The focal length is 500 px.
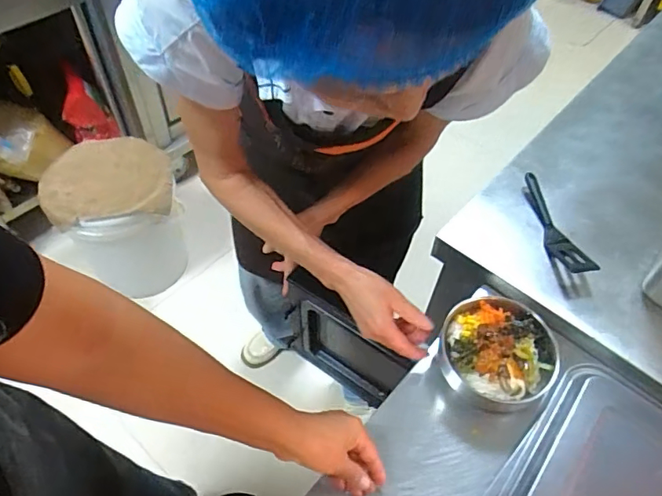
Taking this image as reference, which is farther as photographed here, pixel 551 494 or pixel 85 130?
pixel 85 130

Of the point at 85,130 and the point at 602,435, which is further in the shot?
the point at 85,130

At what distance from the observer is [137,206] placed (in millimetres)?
1247

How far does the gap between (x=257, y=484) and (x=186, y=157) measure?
3.524 ft

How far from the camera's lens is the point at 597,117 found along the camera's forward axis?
35.25 inches

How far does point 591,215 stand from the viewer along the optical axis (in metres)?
0.752

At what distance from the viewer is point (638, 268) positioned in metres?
0.693

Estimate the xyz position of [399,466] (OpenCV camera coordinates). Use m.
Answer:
(0.078, 0.247, 0.563)

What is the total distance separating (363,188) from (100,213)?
0.795 meters

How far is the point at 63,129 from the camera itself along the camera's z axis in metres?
1.562

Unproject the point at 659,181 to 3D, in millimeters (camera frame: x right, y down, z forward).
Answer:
(540, -109, 800)

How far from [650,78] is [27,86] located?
5.351ft

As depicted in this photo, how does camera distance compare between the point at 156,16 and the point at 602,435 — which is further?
the point at 602,435

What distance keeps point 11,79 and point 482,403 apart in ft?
5.297

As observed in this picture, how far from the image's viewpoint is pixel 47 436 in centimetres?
55.9

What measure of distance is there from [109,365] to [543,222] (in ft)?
1.983

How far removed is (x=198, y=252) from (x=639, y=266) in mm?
1172

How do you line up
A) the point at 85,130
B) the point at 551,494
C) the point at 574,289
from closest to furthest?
1. the point at 551,494
2. the point at 574,289
3. the point at 85,130

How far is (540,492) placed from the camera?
1.662ft

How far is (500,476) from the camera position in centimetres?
53.5

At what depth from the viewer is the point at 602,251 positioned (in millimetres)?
704

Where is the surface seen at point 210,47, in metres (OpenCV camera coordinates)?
(-0.107, -0.178, 0.450)

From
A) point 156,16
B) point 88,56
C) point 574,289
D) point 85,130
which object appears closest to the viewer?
point 156,16
